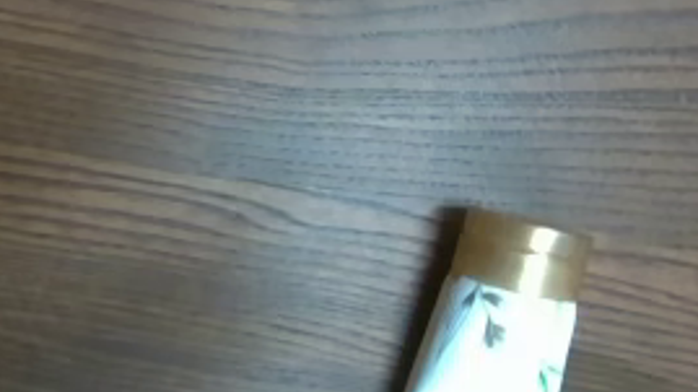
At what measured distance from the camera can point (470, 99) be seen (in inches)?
13.98

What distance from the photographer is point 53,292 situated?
325mm

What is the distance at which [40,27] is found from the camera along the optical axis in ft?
1.055

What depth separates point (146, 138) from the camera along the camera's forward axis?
0.330 metres

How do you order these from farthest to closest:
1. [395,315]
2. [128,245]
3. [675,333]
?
[675,333] > [395,315] > [128,245]

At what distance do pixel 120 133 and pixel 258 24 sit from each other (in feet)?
0.229

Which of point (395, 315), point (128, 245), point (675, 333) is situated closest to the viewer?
point (128, 245)

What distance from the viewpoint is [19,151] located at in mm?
321

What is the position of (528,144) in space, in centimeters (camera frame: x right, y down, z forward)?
(7.2, -2.1, 36.0)

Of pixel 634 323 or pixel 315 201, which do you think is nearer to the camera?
pixel 315 201

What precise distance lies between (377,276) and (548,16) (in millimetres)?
127

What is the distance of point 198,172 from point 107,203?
3.8cm

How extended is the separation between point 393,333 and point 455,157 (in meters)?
0.077

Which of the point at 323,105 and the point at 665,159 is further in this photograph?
the point at 665,159

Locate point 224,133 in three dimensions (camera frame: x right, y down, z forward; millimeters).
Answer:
(-50, -25, 336)

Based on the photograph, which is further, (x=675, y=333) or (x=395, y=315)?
(x=675, y=333)

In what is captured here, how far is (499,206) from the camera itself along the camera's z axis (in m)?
0.359

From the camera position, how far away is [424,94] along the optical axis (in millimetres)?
351

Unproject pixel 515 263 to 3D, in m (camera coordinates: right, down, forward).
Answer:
(0.060, 0.025, 0.318)

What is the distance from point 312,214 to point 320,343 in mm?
53

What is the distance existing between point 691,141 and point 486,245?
10.9cm

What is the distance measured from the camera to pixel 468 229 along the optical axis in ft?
1.112

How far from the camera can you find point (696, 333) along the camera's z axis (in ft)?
1.235
